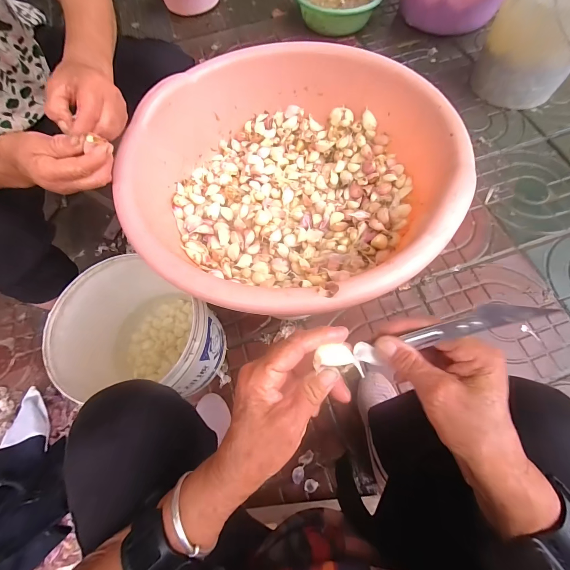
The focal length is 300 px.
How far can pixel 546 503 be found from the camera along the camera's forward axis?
191 mm

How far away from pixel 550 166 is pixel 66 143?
1.193 metres

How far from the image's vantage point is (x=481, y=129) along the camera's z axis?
0.946m

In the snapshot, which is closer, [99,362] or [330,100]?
[330,100]

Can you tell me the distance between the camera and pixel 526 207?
34.33 inches

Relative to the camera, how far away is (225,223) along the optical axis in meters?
0.506

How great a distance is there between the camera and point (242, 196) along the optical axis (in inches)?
20.27

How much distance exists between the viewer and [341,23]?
1.105 m

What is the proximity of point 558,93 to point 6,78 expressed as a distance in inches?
59.92

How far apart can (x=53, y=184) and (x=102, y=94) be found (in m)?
0.118

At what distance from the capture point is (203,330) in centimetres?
51.1

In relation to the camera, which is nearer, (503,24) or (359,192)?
(359,192)

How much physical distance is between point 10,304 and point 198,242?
2.329ft

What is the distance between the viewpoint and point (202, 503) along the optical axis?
0.680 ft

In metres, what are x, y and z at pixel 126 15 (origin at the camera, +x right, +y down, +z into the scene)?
(-0.675, -1.147, 1.259)

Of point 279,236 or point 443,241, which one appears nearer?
point 443,241

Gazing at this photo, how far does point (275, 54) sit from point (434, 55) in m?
0.933

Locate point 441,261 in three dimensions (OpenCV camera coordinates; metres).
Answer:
(0.416, -0.061, 0.784)

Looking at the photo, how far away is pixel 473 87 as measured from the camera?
1013 millimetres

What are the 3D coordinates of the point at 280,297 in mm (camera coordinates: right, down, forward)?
(-5, 13, 308)

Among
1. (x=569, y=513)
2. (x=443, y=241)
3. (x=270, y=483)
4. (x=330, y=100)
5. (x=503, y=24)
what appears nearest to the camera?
(x=569, y=513)

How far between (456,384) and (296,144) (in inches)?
19.56

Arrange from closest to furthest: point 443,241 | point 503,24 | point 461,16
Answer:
1. point 443,241
2. point 503,24
3. point 461,16
